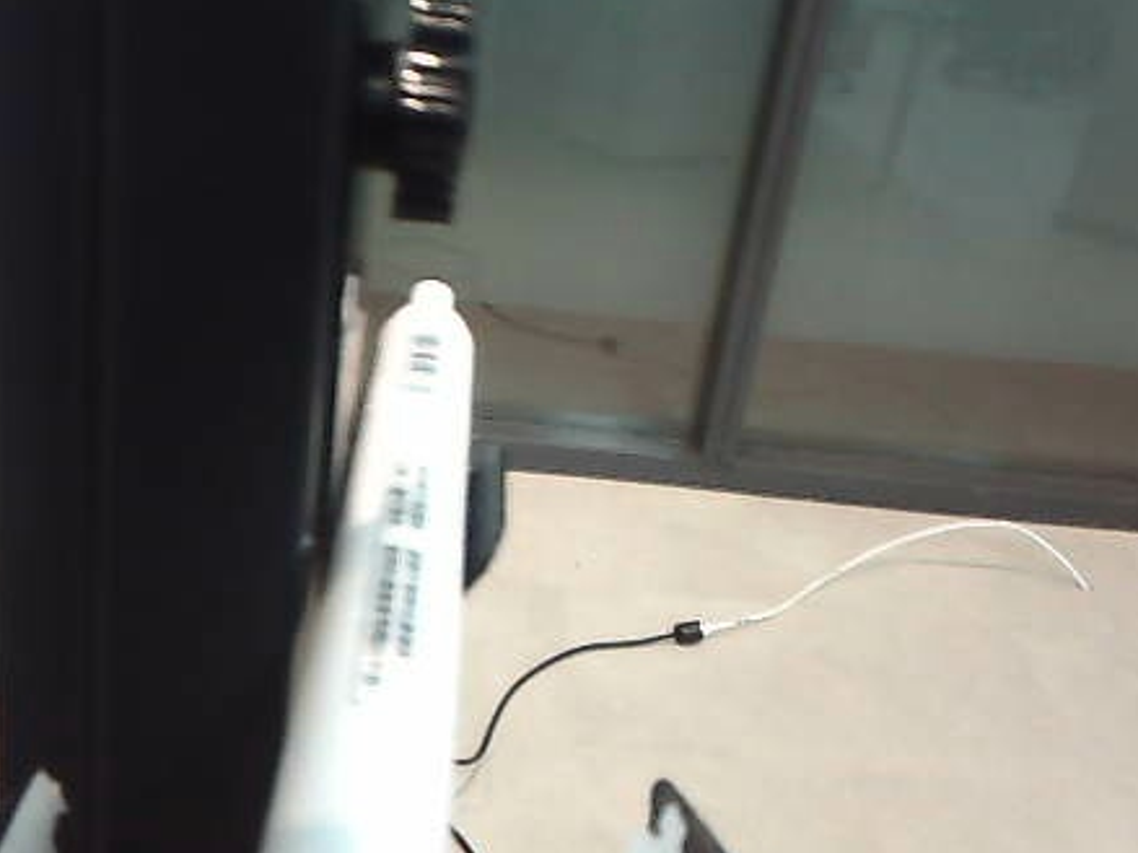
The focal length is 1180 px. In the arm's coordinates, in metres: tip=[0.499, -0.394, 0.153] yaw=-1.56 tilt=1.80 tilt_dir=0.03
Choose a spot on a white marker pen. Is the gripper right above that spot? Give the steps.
White marker pen: pixel (377, 615)
Where the gripper would land: (355, 797)
Gap right in the image: about 0.000 m
Gap up in the image: about 0.018 m
Image right, in the arm's axes = (cos(yaw), sin(yaw)) = (cos(-1.56), sin(-1.56)) = (0.011, -1.000)
Image up, in the arm's axes = (-sin(yaw), cos(yaw)) = (1.000, 0.011)
Move = gap right * image right + gap up * image up = 0.000 * (0.011, -1.000) + 0.018 * (1.000, 0.011) = (0.018, 0.000) m
Goal = tip + move = (0.499, -0.394) + (0.018, 0.000) = (0.517, -0.394) m
Length of the move = sqrt(0.018^2 + 0.000^2) = 0.018 m
Lined up (within 0.02 m)? 0.018 < 0.02, so yes
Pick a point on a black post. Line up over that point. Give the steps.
Black post: pixel (169, 317)
Where the gripper would land: (355, 797)
Gap right in the image: about -0.023 m
Gap up in the image: about 0.024 m
Image right, in the arm's axes = (cos(yaw), sin(yaw)) = (cos(-1.56), sin(-1.56)) = (0.011, -1.000)
Image up, in the arm's axes = (-sin(yaw), cos(yaw)) = (1.000, 0.011)
Move = gap right * image right + gap up * image up = -0.023 * (0.011, -1.000) + 0.024 * (1.000, 0.011) = (0.024, 0.023) m
Goal = tip + move = (0.499, -0.394) + (0.024, 0.023) = (0.523, -0.371) m
Length of the move = sqrt(0.024^2 + 0.023^2) = 0.033 m
Lined up already (within 0.02 m)? 0.033 >= 0.02, so no
